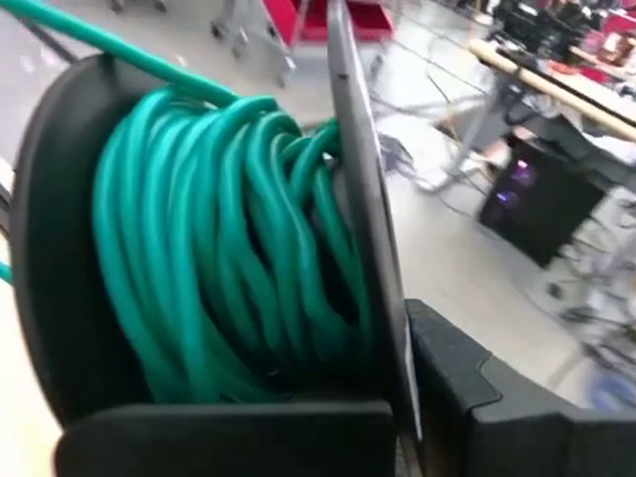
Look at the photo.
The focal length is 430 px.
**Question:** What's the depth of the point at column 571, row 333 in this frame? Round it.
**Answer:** The camera is 171 cm from the point at column 571, row 333.

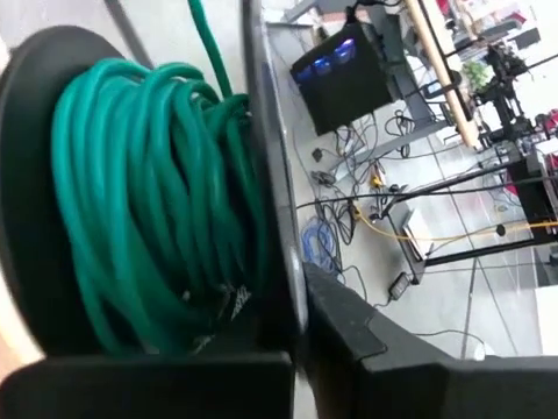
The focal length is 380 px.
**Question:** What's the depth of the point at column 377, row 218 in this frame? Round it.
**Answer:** The camera is 250 cm from the point at column 377, row 218.

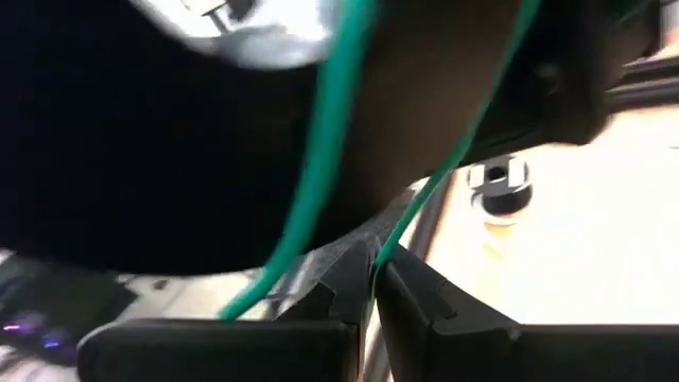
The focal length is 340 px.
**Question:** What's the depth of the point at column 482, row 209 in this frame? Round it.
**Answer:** The camera is 39 cm from the point at column 482, row 209.

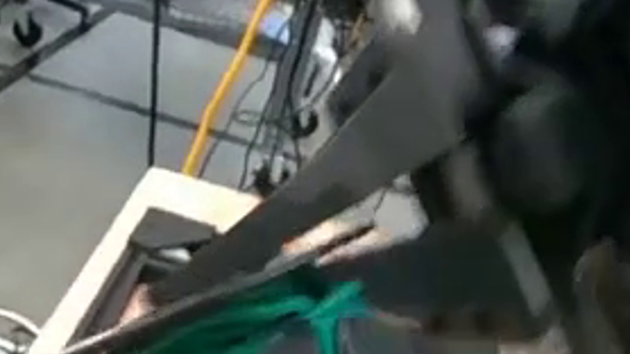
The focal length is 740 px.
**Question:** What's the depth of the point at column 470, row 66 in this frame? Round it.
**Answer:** The camera is 16 cm from the point at column 470, row 66.

